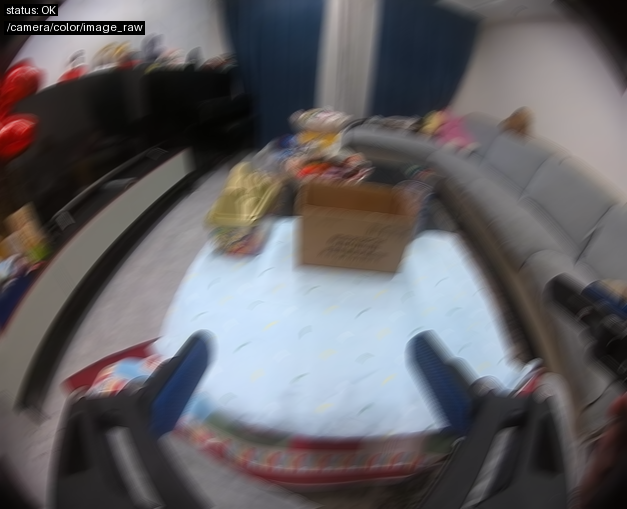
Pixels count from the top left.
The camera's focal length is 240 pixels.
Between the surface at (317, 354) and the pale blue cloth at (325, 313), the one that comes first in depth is the surface at (317, 354).
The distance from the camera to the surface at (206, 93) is 1727 millimeters.
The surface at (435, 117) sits 2030 millimeters from the camera.
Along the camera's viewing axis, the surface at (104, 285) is 947 millimeters out.
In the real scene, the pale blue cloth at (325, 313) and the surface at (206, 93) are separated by 2405 millimeters, point to point.
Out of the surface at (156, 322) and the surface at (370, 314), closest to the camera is the surface at (370, 314).
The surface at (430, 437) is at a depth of 329 millimeters.
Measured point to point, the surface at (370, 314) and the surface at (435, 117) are 2674 millimeters apart.
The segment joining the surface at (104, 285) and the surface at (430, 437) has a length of 1499 millimeters.
